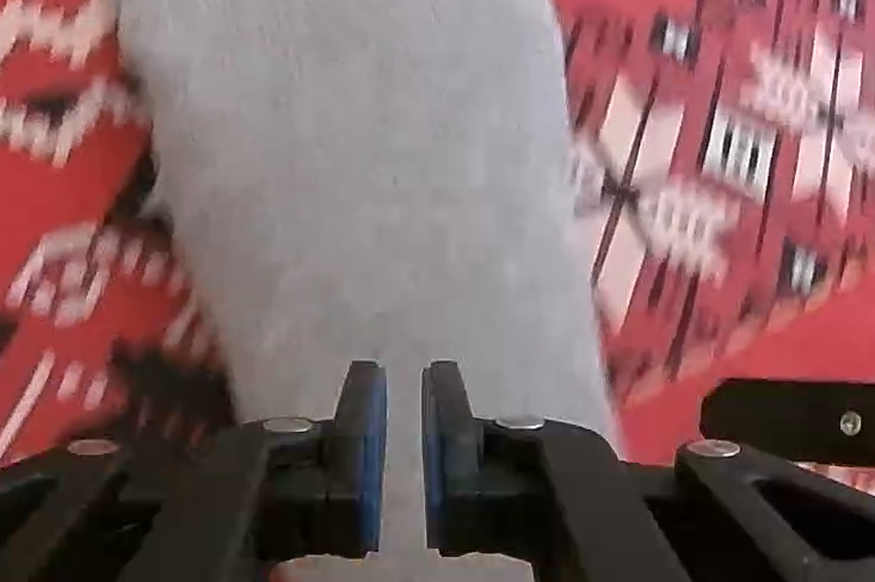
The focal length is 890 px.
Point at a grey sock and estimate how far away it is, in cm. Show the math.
Location: (338, 110)
Endpoints: (192, 273), (569, 189)
Apparent size = √((569 − 192)² + (273 − 189)²) = 386 px
True size ≈ 10.6 cm
Distance from the camera = focal length × true size ÷ apparent size = 890 × 10.6 ÷ 386 = 24.4 cm
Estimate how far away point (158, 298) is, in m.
0.239
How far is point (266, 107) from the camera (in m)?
0.235
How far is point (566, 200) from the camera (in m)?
0.248
